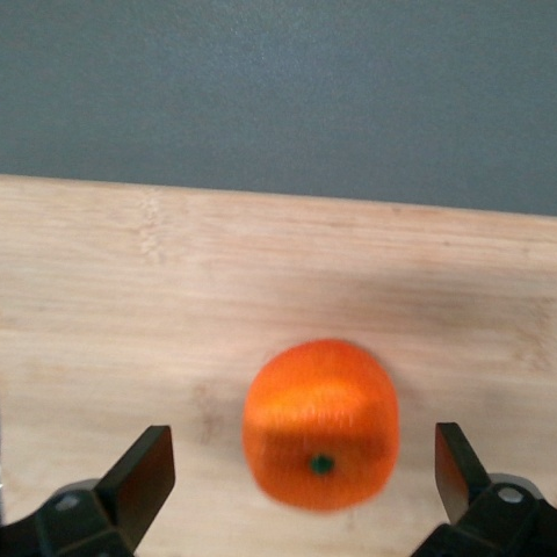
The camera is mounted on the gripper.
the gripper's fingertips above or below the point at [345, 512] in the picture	Above.
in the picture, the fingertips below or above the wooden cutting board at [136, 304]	Below.
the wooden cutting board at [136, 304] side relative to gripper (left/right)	Left.
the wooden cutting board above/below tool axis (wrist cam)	Up: 5 centimeters.
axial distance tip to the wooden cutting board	5 centimeters.
